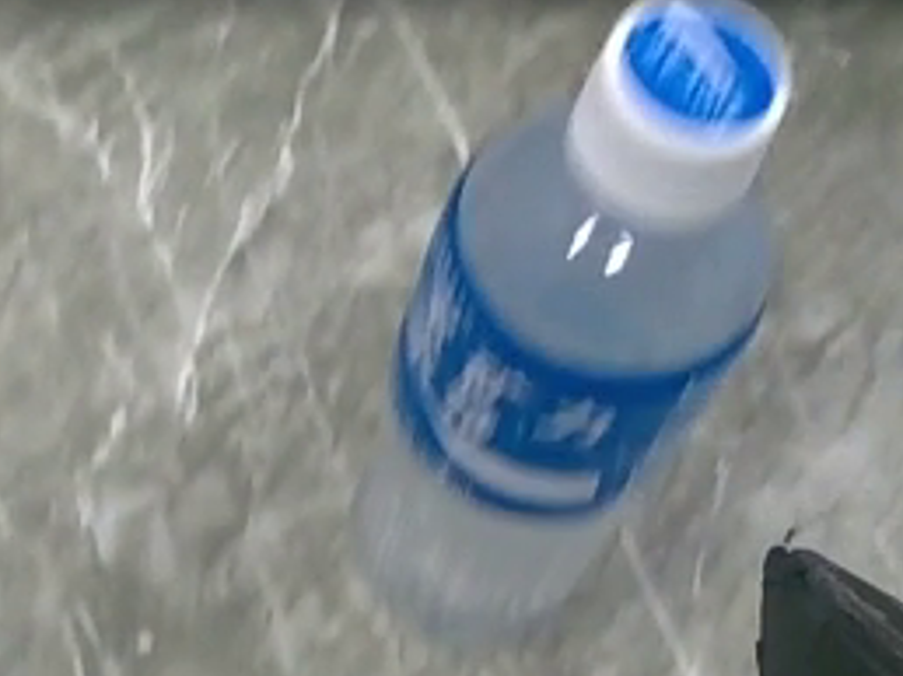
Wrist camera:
Prompt: Of the two sideways gaps around the bottle seen at (603, 257), is the gap to the left border the smaller one? Format: JSON
Response: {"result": "no"}

Prompt: Pulling the white cap seen at (687, 92) toward the side edge of the photo it's closest to: left or right? Format: JSON
Response: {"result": "right"}

Prompt: Would the bottle seen at (603, 257) be left of centre in a horizontally flipped copy of this image? Format: JSON
Response: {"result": "yes"}

